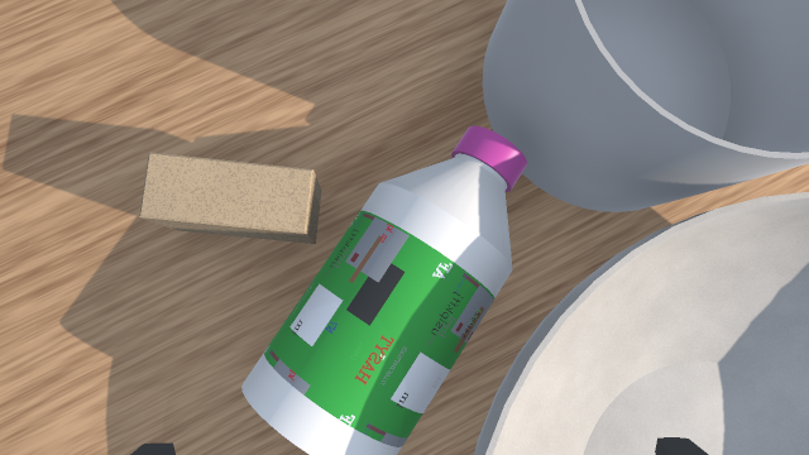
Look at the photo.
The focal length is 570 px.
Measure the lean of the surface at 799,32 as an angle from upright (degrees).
1 deg

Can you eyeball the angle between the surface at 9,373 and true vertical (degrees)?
90 deg

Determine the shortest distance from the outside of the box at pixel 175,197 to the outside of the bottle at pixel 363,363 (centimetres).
1.1 cm

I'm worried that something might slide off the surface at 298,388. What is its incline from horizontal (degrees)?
24 deg

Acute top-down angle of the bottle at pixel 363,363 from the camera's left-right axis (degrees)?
57 deg

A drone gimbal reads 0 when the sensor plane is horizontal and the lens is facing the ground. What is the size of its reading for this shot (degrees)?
8 deg

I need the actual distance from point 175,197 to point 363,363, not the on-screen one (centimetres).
9.7 cm

